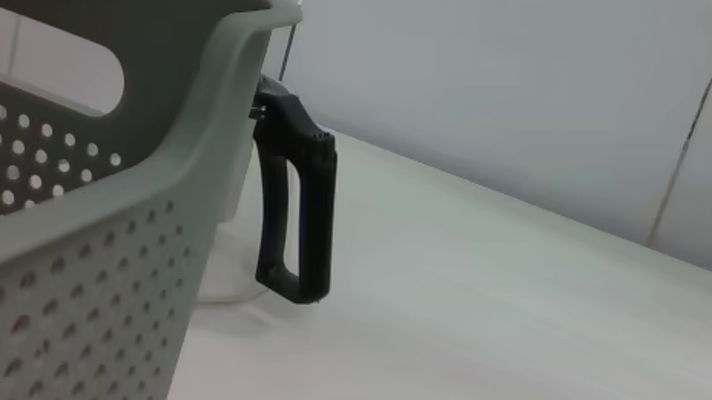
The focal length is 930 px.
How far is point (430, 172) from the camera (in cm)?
87.0
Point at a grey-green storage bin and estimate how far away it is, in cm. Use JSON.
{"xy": [60, 298], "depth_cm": 20.5}
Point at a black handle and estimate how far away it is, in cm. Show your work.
Pixel: (286, 132)
Opposite edges: (293, 96), (299, 303)
Size in the image = √((299 − 293)² + (303 − 96)²) = 207 px
True size ≈ 11.1 cm
Depth = focal length × true size / size in the image = 930 × 11.1 / 207 = 49.9 cm
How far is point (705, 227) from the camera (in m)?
0.854
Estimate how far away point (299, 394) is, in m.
0.448
